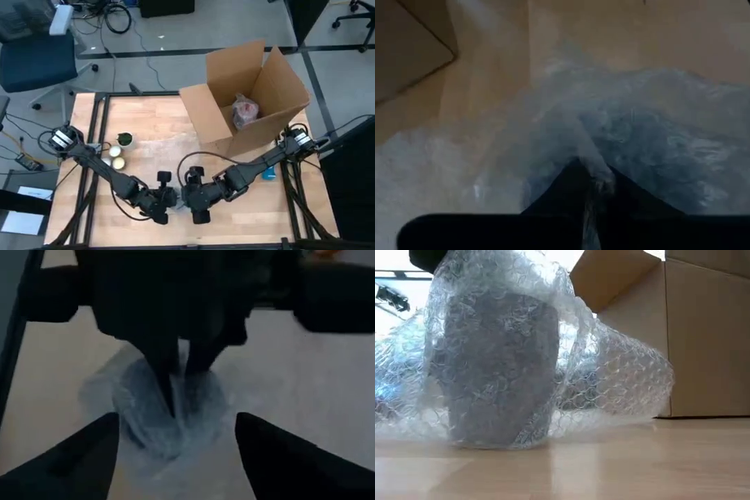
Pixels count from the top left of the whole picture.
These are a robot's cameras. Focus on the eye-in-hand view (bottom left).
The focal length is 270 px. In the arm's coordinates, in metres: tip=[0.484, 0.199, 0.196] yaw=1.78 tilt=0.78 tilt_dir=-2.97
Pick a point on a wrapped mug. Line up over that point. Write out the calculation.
Wrapped mug: at (166, 410)
Going straight down, the gripper lands at: (161, 453)
Offset right in the image ~ 0.003 m
Offset up in the image ~ 0.029 m
Image right, in the arm's axes = (cos(yaw), sin(yaw)) = (cos(1.78), sin(1.78)) = (-0.208, 0.978)
Image up, in the arm's axes = (-sin(yaw), cos(yaw)) = (-0.978, -0.208)
Move = offset right * image right + offset up * image up = 0.003 * (-0.208, 0.978) + 0.029 * (-0.978, -0.208) = (-0.029, -0.003) m
Goal = tip + move = (0.484, 0.199) + (-0.029, -0.003) = (0.455, 0.196) m
Length of the move = sqrt((-0.029)**2 + (-0.003)**2) = 0.029 m
Lined up before moving (within 0.02 m)? 0.029 >= 0.02, so no
